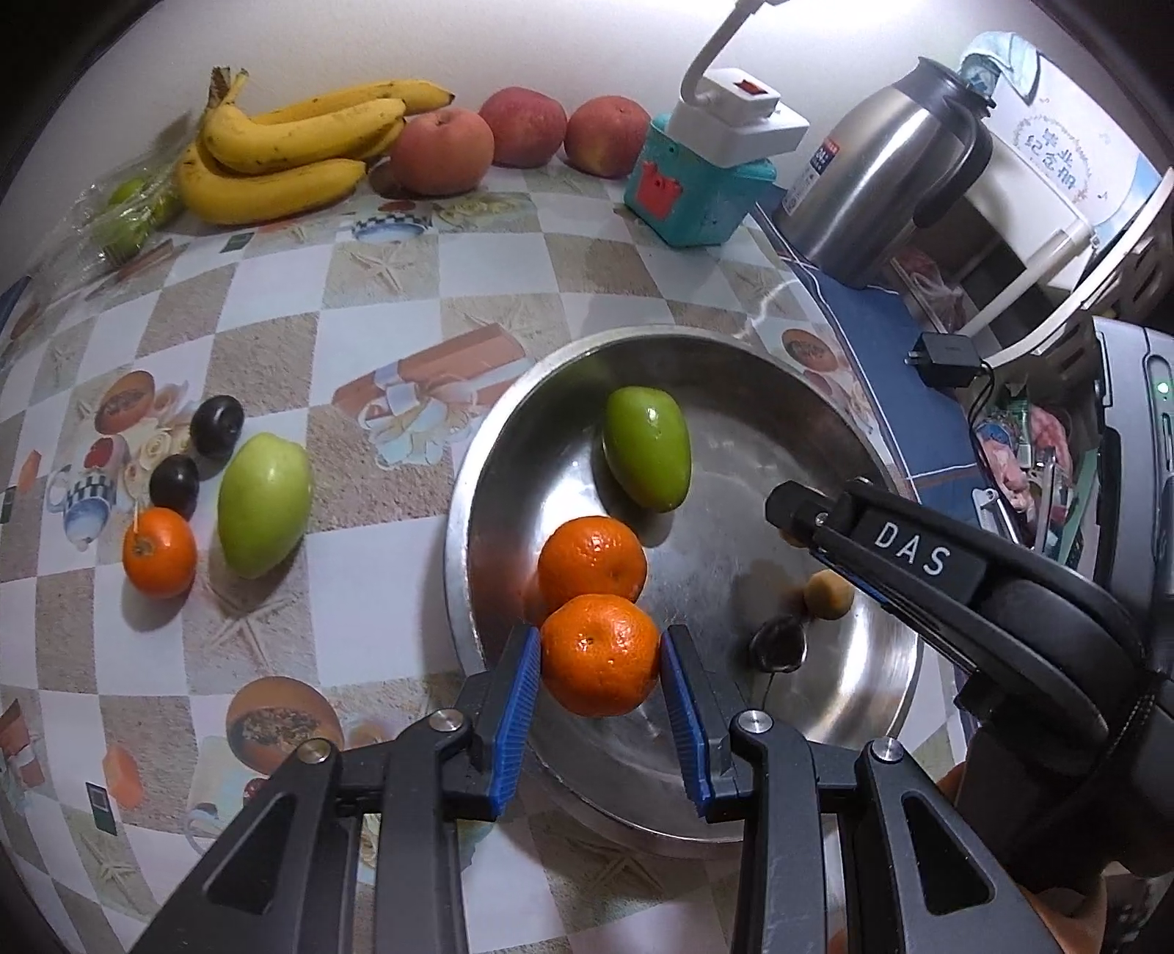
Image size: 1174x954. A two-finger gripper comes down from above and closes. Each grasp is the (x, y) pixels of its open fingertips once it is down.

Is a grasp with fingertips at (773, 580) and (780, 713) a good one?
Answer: Yes

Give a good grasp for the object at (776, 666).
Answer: [[762, 596], [774, 697]]

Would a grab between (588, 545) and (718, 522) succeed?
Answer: No

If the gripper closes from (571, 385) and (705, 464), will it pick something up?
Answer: No

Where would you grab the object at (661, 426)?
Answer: [[570, 471], [696, 458]]

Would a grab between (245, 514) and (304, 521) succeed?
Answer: No

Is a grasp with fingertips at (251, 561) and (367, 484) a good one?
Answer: No

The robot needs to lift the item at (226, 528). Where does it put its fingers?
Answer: [[218, 482], [351, 527]]

